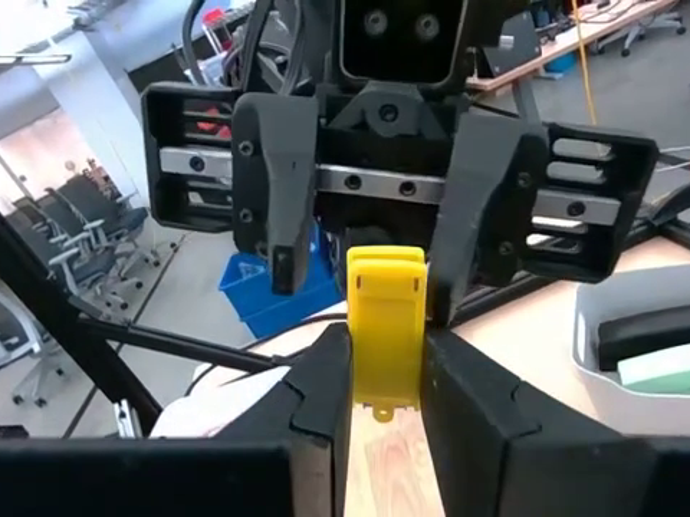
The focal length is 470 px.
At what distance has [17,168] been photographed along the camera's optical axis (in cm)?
453.9

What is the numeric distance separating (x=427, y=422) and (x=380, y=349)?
0.017 m

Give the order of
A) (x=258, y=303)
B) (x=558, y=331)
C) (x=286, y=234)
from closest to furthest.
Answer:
(x=286, y=234) < (x=558, y=331) < (x=258, y=303)

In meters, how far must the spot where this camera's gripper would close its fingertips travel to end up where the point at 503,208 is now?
0.074

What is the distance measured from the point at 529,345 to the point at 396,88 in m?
0.446

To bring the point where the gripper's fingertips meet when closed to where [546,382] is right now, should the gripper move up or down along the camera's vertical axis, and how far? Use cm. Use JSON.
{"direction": "down", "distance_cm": 11.0}

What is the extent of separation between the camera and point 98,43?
4.545 meters

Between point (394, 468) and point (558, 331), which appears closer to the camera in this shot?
point (394, 468)

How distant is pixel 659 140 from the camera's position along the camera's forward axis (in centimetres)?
255.1

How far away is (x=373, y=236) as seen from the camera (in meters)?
0.187

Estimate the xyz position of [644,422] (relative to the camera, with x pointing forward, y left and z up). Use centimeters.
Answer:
(38.8, -25.0, -13.8)

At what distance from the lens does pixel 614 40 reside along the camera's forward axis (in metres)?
4.240

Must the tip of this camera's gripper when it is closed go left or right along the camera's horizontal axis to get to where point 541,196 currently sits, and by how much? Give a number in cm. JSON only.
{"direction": "right", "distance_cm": 6.1}

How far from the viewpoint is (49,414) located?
2967mm

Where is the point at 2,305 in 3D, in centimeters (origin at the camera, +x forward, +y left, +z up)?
(301.0, 227.2, -31.0)

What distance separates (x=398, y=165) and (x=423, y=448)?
0.389 metres

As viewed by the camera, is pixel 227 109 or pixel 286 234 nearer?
pixel 286 234

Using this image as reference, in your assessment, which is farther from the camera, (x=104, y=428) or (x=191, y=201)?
(x=104, y=428)

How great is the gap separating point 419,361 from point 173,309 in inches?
140.73

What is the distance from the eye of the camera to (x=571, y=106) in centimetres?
336.0

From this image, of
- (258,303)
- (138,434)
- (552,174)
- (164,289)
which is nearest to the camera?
(552,174)

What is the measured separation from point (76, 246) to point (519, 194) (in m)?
4.754

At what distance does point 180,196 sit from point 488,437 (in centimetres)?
16.4

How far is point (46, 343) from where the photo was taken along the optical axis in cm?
326.3

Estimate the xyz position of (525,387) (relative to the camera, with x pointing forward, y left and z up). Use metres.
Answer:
(0.072, -0.028, -0.020)

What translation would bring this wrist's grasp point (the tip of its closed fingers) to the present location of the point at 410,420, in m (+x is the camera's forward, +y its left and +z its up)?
(0.412, -0.065, -0.162)

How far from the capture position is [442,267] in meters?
0.118
